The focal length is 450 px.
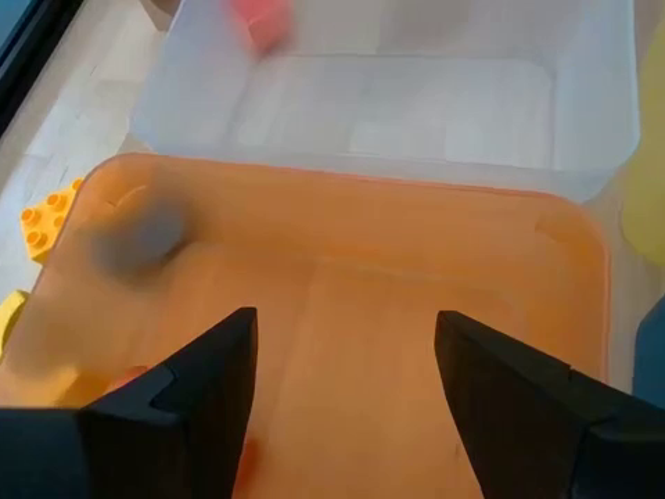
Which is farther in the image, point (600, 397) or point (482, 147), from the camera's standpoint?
point (482, 147)

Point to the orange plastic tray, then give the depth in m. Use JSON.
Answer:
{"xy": [457, 279], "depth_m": 0.203}

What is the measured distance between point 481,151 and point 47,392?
22.1 cm

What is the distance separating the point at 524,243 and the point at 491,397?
0.336 ft

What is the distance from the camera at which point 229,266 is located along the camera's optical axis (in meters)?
0.221

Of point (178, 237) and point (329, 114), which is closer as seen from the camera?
point (178, 237)

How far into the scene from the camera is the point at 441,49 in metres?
0.258

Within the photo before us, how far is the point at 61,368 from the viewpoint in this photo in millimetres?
170

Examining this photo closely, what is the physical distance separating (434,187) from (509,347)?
0.273 feet

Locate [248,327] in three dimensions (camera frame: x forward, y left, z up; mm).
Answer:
(93, 18, -16)

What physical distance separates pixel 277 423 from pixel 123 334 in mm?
84

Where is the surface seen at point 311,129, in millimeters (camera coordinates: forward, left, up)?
(250, 13, 66)

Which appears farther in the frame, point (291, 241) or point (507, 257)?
point (291, 241)

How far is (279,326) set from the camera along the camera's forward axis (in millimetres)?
205

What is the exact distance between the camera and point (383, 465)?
177 millimetres

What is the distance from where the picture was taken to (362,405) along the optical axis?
0.187 m

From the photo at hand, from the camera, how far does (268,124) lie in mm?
255

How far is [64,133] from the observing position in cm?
27.9
